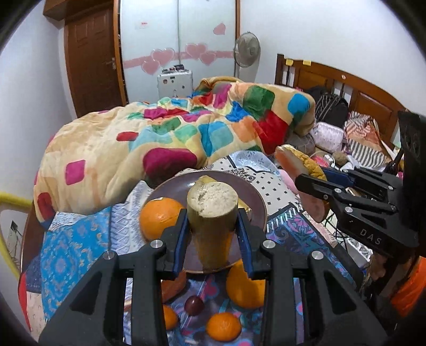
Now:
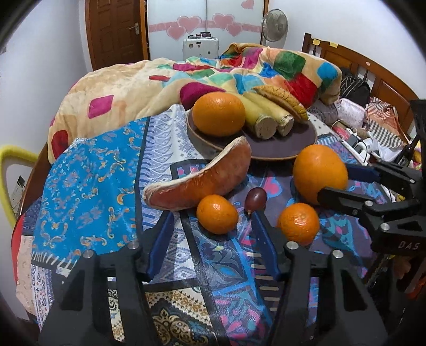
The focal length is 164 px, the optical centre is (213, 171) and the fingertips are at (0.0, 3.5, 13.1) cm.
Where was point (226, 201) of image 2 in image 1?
[168, 308]
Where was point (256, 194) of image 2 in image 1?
[192, 301]
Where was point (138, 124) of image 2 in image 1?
[103, 216]
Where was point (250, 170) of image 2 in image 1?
[192, 274]
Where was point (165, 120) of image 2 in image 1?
[124, 215]
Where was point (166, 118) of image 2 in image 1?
[125, 212]
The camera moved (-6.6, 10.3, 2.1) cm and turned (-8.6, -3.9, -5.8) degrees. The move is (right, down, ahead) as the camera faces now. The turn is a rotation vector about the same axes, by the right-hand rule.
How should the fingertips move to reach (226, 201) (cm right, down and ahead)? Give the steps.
Same point in image 1: (168, 308)
Lens distortion: too large to triangulate
Estimated depth ≈ 12.5 cm
Right of the camera = (x − centre x) × depth / focal length = (226 − 213) × 12.5 / 164 = 1.0 cm
Down from the camera = (y − centre y) × depth / focal length = (201 − 171) × 12.5 / 164 = 2.3 cm
From the fingertips = (right, down, depth) − fingertips = (1.0, 2.3, 12.5) − (0.0, 3.5, 13.1) = (1.0, -1.2, -0.6) cm
Between the fingers? maybe
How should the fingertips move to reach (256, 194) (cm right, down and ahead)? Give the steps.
Same point in image 1: (192, 301)
Lens distortion: too large to triangulate
Estimated depth ≈ 14.0 cm
Right of the camera = (x − centre x) × depth / focal length = (256 − 213) × 14.0 / 164 = 3.7 cm
Down from the camera = (y − centre y) × depth / focal length = (194 − 171) × 14.0 / 164 = 2.0 cm
From the fingertips = (right, down, depth) − fingertips = (3.7, 2.0, 14.0) − (0.0, 3.5, 13.1) = (3.7, -1.5, 0.9) cm
Between the fingers? maybe
